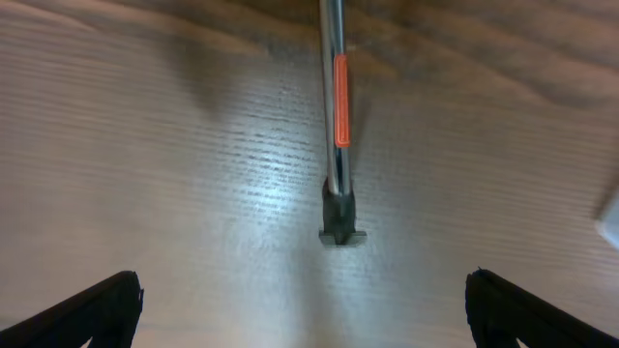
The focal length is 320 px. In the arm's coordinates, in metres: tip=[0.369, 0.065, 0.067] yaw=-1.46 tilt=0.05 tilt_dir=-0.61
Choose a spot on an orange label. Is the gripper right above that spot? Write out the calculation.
Orange label: pixel (340, 66)
Where the gripper would land: (305, 178)
Gap right in the image ~ 0.014 m
Gap up in the image ~ 0.058 m
Image right, in the arm's axes = (cos(yaw), sin(yaw)) = (cos(-1.46), sin(-1.46)) = (0.111, -0.994)
Image up, in the arm's axes = (-sin(yaw), cos(yaw)) = (0.994, 0.111)
Move = gap right * image right + gap up * image up = 0.014 * (0.111, -0.994) + 0.058 * (0.994, 0.111) = (0.059, -0.007) m
Target = tip + move = (0.369, 0.065) + (0.059, -0.007) = (0.428, 0.058) m
Distance to move = sqrt(0.059**2 + (-0.007)**2) = 0.059 m
Lined up (within 0.02 m)? 0.059 >= 0.02, so no
